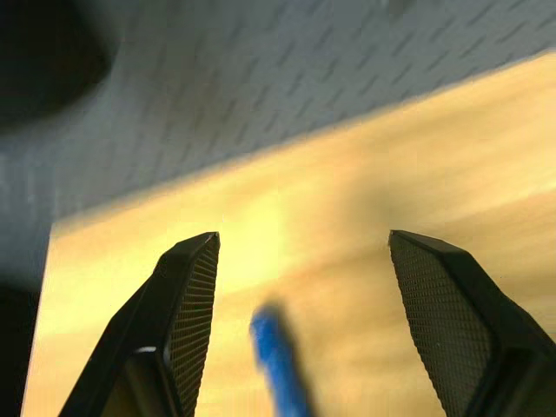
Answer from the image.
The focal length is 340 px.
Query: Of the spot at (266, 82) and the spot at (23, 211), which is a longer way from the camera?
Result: the spot at (23, 211)
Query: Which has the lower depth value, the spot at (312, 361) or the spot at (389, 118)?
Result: the spot at (312, 361)
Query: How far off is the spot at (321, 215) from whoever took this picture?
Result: 23.5 centimeters
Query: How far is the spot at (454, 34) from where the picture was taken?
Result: 20.6 centimeters
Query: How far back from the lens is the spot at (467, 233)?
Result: 19.9 centimeters
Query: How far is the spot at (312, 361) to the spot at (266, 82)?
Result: 17.4 centimeters
